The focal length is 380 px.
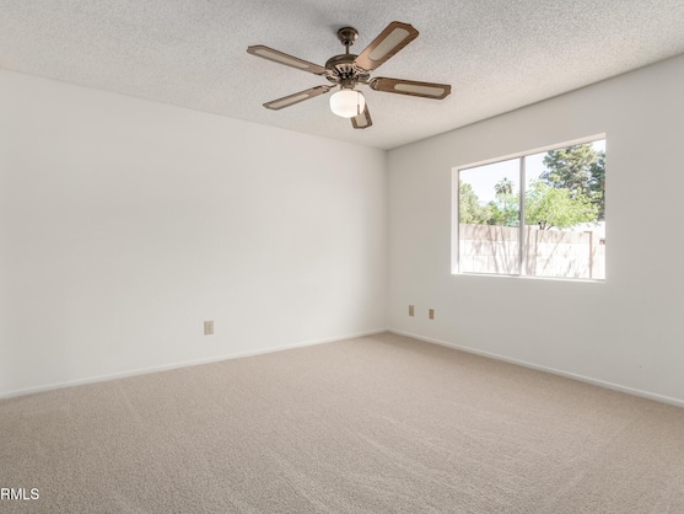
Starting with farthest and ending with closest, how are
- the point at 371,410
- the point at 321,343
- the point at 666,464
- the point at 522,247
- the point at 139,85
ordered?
the point at 321,343 > the point at 522,247 > the point at 139,85 > the point at 371,410 > the point at 666,464

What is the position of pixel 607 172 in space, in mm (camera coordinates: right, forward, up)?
(2053, 2908, 651)

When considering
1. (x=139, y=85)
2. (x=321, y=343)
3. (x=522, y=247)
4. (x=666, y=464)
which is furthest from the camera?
(x=321, y=343)

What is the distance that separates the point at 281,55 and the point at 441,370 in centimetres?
275

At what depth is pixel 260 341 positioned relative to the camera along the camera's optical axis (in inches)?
155

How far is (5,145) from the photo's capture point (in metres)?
2.75

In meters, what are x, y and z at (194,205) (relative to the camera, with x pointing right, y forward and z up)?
(-1.37, 3.54, 0.47)

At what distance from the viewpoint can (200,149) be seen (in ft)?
11.7

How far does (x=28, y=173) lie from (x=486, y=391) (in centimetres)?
378

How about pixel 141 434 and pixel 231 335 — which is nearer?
pixel 141 434

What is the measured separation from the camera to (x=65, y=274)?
295 centimetres

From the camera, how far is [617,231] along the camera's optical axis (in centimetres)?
285

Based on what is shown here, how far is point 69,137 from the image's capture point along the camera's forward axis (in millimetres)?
2970

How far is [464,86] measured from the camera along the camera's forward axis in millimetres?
3003

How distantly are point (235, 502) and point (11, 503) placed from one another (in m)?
0.93

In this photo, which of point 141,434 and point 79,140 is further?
point 79,140

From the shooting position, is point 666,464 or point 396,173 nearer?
point 666,464

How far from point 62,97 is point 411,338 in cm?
406

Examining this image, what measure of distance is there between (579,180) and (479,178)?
1.02 metres

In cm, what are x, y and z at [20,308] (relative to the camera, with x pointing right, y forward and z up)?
(-236, 280, -37)

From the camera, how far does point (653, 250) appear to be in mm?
2660

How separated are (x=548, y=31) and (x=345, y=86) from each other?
1249 millimetres

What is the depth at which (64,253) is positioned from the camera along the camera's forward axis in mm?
2947
